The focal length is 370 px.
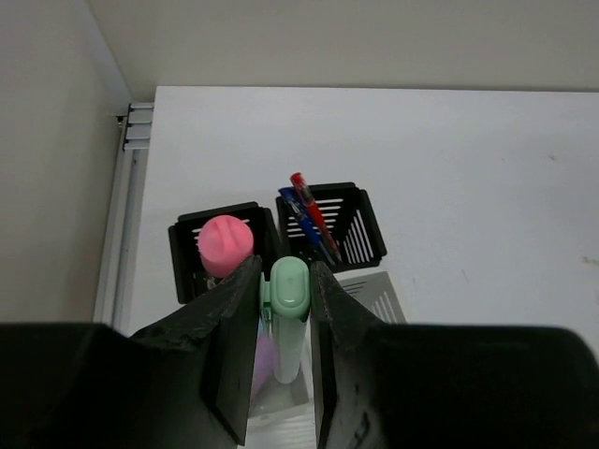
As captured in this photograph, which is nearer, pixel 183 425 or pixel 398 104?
pixel 183 425

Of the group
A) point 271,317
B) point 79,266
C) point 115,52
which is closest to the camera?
point 271,317

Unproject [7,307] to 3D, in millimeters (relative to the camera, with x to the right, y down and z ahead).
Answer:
(-213, 58, 265)

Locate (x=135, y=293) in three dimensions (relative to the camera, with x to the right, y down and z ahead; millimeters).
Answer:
(-168, 67, 374)

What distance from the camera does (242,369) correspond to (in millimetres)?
107

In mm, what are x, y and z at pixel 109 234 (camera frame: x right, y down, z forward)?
(-229, 8, 441)

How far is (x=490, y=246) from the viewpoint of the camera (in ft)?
1.470

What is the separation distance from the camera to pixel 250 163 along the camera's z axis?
0.471 m

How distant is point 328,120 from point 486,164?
0.232m

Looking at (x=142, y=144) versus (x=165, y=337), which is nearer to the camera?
(x=165, y=337)

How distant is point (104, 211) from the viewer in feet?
1.515

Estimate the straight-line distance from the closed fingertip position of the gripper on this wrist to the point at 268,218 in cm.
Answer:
16.3

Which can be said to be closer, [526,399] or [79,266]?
[526,399]

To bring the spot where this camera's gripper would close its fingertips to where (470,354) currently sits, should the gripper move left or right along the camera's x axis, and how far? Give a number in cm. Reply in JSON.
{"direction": "right", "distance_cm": 2.1}

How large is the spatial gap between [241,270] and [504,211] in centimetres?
45.4

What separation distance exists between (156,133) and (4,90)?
0.680 ft

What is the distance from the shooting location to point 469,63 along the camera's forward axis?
1.798 ft

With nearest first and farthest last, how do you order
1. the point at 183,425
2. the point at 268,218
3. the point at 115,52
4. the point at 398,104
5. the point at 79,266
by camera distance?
1. the point at 183,425
2. the point at 268,218
3. the point at 79,266
4. the point at 115,52
5. the point at 398,104

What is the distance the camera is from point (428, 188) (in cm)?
48.3

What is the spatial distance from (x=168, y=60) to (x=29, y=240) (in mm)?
307

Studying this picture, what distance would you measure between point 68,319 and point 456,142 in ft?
1.740

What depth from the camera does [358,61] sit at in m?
0.524

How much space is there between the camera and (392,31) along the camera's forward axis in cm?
49.0

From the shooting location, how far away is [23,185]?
29.5 cm

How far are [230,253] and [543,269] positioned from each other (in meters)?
0.386

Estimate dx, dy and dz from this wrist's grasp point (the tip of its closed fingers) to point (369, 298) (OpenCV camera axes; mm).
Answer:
(71, 49, 192)

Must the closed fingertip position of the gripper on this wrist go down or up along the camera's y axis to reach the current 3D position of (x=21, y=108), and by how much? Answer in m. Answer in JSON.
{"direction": "up", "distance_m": 0.115}
